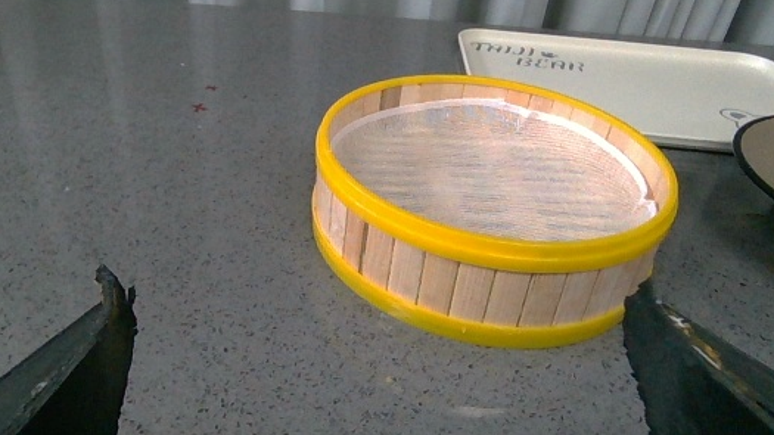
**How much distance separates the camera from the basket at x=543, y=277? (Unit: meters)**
0.29 meters

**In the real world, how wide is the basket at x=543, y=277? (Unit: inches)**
7 inches

